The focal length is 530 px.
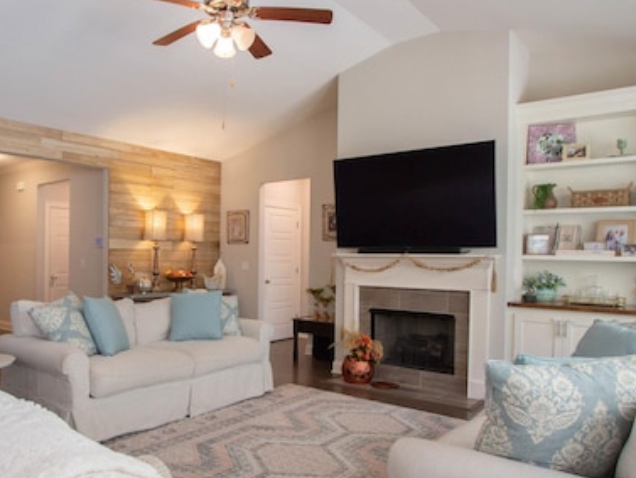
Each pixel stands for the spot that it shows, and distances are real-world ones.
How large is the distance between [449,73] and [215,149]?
3.32m

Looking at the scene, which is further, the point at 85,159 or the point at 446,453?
the point at 85,159

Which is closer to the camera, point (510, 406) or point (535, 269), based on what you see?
point (510, 406)

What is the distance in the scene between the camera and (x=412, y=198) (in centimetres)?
500

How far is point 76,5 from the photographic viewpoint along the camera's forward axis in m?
3.75

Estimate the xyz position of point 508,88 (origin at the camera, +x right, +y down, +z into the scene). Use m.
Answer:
(1.58, -1.25, 4.74)

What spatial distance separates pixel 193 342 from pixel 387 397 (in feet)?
5.74

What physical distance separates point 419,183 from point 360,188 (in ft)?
1.96

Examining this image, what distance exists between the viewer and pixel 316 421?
3.82 metres

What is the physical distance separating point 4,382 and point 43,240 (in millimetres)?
3899

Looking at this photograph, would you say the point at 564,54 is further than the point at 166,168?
No

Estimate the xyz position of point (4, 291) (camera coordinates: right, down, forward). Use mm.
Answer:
(-4805, 801, 7613)

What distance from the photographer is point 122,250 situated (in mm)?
6200

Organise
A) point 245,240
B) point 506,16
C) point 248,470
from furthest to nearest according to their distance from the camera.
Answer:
1. point 245,240
2. point 506,16
3. point 248,470

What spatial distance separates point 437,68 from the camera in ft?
16.7

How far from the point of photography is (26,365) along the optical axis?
3.51 metres

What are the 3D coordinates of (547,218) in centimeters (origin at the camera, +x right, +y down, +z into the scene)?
(203, -17, 499)

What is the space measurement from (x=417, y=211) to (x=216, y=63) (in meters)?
2.32

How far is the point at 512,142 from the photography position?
4.80 metres

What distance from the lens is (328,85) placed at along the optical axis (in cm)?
589

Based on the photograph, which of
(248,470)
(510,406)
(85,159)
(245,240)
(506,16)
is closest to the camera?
(510,406)

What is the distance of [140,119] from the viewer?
575 cm

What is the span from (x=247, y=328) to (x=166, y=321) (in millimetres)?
711
